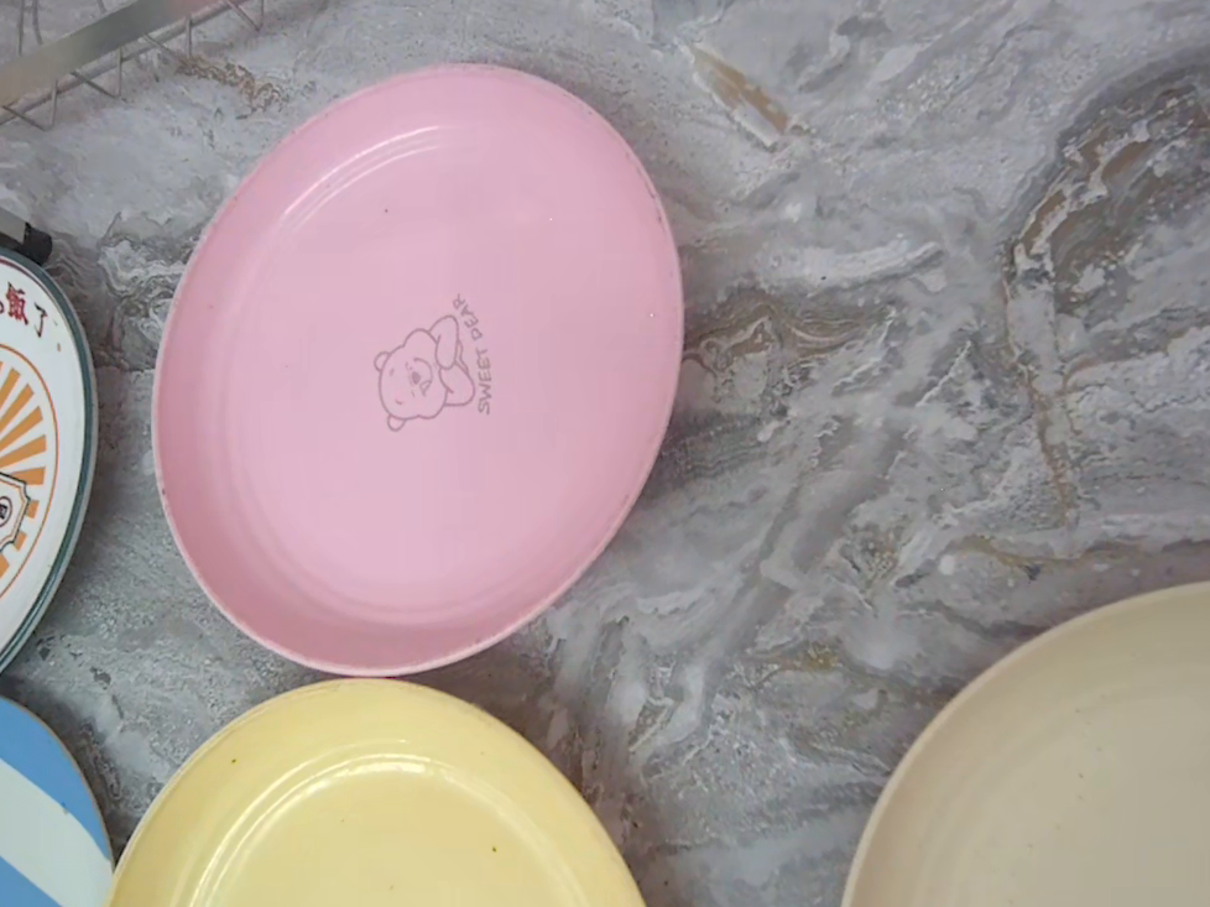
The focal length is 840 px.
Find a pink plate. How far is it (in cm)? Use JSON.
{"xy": [421, 348], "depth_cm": 30.9}
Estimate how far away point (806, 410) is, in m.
0.259
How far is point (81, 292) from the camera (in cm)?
38.0
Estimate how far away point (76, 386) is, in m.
0.351
